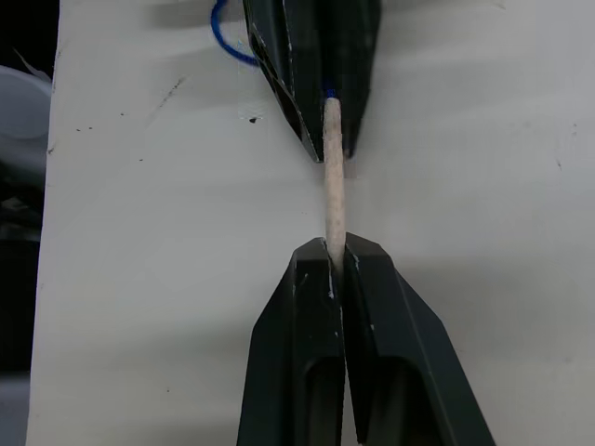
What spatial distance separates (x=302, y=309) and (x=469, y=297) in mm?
57

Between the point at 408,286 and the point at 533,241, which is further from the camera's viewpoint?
the point at 533,241

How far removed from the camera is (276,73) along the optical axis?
0.310 ft

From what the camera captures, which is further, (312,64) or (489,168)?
(489,168)

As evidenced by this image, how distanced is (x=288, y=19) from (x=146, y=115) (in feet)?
0.21

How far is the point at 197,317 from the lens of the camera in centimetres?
10.2

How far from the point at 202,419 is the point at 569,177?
0.13m

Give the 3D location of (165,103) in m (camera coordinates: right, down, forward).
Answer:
(-0.046, -0.041, 0.128)

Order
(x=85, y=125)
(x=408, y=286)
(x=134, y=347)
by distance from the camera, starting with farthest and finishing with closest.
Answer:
(x=85, y=125)
(x=134, y=347)
(x=408, y=286)

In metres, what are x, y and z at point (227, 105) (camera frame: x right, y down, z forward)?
(-0.024, -0.039, 0.126)

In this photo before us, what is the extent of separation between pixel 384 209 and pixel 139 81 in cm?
9.9

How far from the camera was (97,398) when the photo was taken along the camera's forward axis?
0.316 feet

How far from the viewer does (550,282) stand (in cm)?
9.9

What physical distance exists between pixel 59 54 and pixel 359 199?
0.13m

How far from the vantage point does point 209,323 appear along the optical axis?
0.10 meters

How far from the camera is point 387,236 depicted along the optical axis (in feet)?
0.34

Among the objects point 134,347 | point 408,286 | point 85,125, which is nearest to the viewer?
point 408,286

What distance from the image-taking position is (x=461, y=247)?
0.337ft

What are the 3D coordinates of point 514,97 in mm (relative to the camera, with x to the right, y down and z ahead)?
(72, -41, 120)

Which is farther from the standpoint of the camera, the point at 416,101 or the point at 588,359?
the point at 416,101

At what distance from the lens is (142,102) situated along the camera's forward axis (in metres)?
0.13

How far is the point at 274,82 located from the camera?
10.0 cm

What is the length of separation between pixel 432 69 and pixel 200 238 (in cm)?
9.6
